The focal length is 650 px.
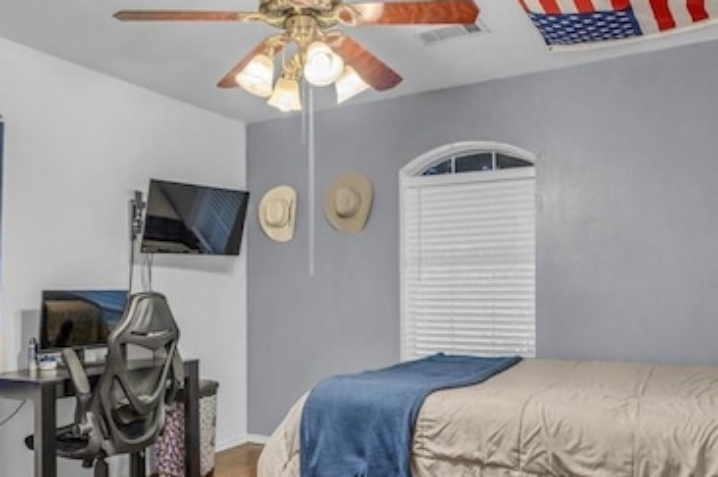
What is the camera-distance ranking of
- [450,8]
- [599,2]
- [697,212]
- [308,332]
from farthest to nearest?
[308,332] → [697,212] → [599,2] → [450,8]

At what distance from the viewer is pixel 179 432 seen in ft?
13.2

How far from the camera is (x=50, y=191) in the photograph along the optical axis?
3733 millimetres

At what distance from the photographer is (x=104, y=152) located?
4088mm

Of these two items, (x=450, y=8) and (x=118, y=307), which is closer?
(x=450, y=8)

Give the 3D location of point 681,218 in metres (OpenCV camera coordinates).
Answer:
(1.81, -0.10, 3.68)

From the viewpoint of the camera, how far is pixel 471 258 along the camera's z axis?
438 centimetres

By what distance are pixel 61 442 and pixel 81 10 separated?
214 centimetres

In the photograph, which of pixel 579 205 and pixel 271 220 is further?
pixel 271 220

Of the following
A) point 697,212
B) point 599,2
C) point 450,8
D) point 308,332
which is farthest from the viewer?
point 308,332

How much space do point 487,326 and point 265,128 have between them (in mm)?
2336

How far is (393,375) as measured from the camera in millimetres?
3011

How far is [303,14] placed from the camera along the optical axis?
2.59m

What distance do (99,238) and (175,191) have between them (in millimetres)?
585

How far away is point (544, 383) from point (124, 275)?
2.70 meters

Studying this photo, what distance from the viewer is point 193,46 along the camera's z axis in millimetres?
3668

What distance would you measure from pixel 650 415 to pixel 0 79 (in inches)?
138

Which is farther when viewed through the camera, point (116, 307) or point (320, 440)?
point (116, 307)

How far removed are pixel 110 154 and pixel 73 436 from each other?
5.80ft

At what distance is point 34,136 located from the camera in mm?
3675

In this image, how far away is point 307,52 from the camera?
2608mm

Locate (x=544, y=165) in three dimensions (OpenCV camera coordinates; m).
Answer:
(1.15, -0.44, 4.11)

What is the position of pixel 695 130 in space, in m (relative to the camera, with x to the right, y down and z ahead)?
(1.86, -0.59, 3.68)
